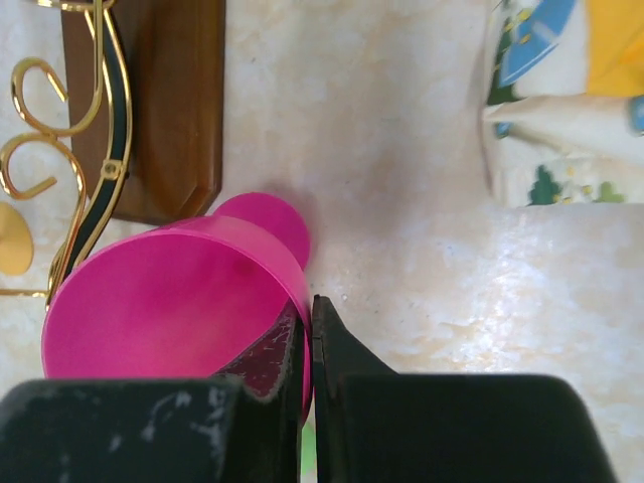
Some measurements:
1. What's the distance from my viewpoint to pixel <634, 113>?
18.0 centimetres.
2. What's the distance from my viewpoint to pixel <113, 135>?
28.5 centimetres.
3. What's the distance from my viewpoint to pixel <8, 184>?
17.5 centimetres.
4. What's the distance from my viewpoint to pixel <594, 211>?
23.2 centimetres.
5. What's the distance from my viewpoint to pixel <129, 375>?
14.2 centimetres.
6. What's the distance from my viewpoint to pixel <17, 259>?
38.5 centimetres.
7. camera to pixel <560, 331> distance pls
25.3 centimetres.
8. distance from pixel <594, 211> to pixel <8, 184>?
30.8 centimetres.
